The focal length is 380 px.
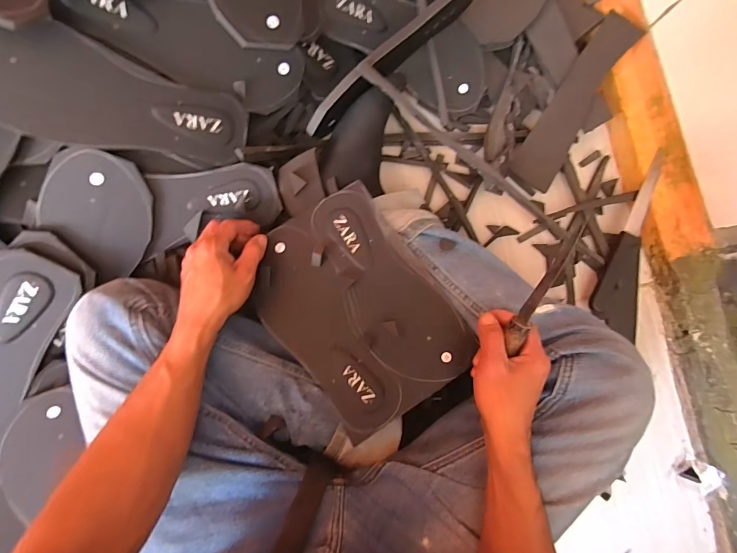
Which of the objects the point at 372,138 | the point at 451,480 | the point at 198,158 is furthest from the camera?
the point at 372,138

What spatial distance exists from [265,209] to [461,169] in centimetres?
28.7

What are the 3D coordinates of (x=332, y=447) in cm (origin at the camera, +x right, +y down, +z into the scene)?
(-4.2, 20.2, 45.5)

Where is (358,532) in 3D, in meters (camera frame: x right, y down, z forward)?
(-0.010, 0.256, 0.385)

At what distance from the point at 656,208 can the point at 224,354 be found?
0.609 meters

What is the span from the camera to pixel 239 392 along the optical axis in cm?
41.8

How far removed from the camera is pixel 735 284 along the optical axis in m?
0.515

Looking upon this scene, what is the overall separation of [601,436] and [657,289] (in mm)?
327

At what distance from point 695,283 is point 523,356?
0.366 m

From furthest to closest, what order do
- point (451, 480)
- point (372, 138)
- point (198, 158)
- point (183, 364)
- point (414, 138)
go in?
point (414, 138), point (372, 138), point (198, 158), point (451, 480), point (183, 364)

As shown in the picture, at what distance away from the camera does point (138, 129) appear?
0.401 metres

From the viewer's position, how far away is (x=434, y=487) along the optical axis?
39.4 centimetres

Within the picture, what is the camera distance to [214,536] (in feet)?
1.212

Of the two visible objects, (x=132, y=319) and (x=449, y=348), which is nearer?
(x=132, y=319)

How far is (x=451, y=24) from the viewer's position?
0.495m

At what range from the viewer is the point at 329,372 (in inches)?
16.82

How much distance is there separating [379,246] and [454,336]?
0.435 feet

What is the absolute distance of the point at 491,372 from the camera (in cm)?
35.5

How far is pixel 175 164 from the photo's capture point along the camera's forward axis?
0.454 m

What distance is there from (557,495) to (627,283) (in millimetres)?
336

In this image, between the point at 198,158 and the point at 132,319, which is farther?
the point at 198,158

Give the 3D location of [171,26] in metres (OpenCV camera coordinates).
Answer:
(-0.199, -0.254, 0.390)

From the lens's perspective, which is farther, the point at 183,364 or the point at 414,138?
the point at 414,138
